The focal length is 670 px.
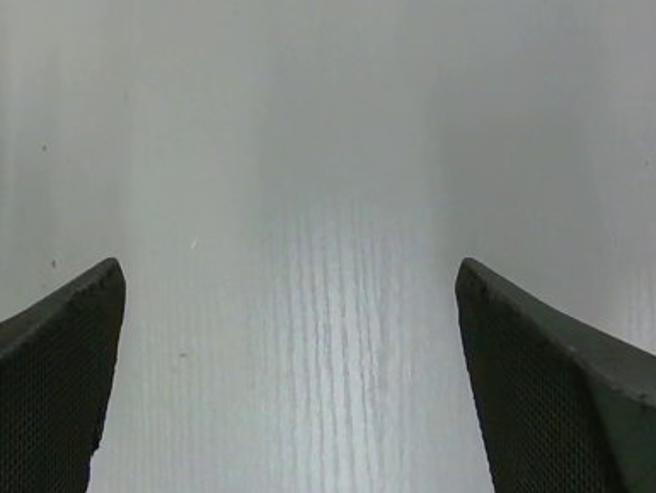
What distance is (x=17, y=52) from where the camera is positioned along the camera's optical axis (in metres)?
0.326

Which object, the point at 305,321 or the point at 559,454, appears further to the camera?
the point at 305,321

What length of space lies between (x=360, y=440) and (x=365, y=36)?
0.513 feet

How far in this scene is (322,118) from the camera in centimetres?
26.7

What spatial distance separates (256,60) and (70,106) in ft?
0.333

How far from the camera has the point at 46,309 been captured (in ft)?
0.367

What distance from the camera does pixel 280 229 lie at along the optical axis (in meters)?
0.273

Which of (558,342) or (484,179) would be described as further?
(484,179)

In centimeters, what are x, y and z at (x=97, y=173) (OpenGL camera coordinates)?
(-10.8, 3.4, -30.6)

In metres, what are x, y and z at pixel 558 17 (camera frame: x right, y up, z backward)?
(0.082, 0.082, -0.235)

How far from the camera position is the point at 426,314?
252 mm

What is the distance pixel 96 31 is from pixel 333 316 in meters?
0.179

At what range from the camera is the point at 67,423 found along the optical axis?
11.2 cm

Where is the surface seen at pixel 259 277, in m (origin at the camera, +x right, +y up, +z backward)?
(-0.028, -0.012, -0.276)

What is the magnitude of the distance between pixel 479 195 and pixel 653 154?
0.058 m

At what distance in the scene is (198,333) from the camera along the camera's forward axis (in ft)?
0.936

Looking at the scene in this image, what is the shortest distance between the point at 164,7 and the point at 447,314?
0.185m

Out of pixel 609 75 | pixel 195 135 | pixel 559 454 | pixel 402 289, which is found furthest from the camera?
pixel 195 135

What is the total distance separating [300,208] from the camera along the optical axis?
270 millimetres

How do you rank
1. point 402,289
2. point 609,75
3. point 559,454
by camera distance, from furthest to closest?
1. point 402,289
2. point 609,75
3. point 559,454

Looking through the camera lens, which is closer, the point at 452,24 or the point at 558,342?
the point at 558,342

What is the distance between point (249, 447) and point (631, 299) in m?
0.155

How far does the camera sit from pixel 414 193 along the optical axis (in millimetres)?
253
